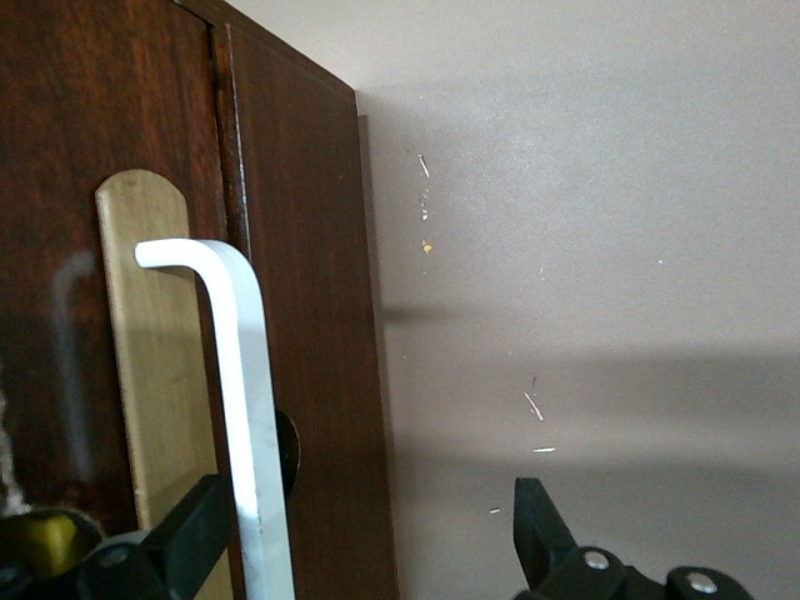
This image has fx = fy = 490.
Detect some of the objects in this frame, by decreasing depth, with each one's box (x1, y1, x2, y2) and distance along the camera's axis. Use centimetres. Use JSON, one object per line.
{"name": "dark brown wooden cabinet", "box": [0, 0, 398, 599], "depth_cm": 18.3}
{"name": "light wooden strip", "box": [96, 170, 232, 600], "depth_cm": 13.7}
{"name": "white curved handle", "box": [135, 239, 295, 600], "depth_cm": 12.8}

